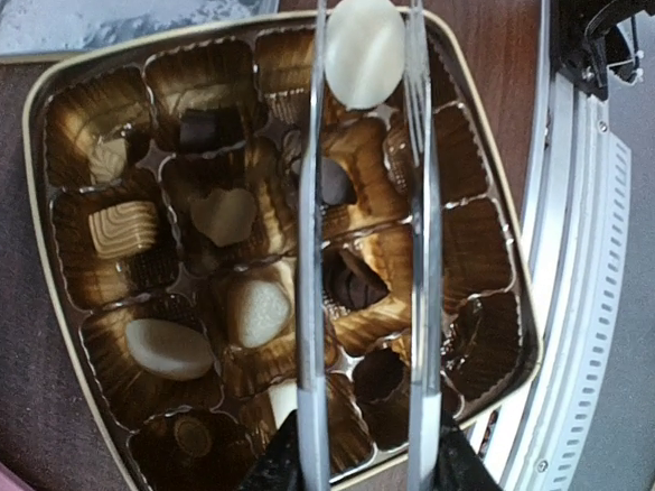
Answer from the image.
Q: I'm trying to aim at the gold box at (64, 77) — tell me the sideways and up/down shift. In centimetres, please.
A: 11.1 cm left / 9.7 cm up.
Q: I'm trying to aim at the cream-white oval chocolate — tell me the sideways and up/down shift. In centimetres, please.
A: 0.1 cm left / 9.4 cm up.
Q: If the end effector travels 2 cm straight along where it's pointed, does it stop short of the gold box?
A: Yes.
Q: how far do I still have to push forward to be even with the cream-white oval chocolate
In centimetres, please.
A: 5.2 cm.
